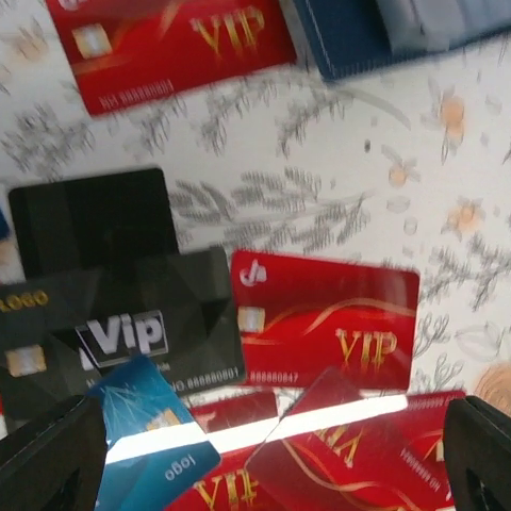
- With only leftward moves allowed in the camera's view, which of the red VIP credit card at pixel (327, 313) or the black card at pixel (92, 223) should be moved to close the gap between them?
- the red VIP credit card
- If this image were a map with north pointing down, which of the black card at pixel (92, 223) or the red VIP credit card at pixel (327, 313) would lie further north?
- the red VIP credit card
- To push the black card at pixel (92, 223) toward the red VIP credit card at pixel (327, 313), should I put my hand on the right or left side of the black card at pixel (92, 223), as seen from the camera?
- left
